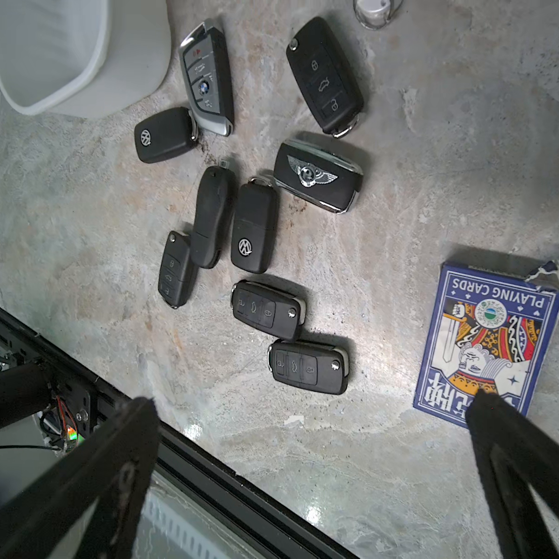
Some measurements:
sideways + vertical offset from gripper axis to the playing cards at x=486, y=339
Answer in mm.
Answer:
right 99, down 21
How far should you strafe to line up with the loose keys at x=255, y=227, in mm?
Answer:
left 42
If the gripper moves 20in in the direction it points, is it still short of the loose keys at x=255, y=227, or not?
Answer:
no
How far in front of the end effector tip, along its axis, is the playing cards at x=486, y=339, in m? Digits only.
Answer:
0.082
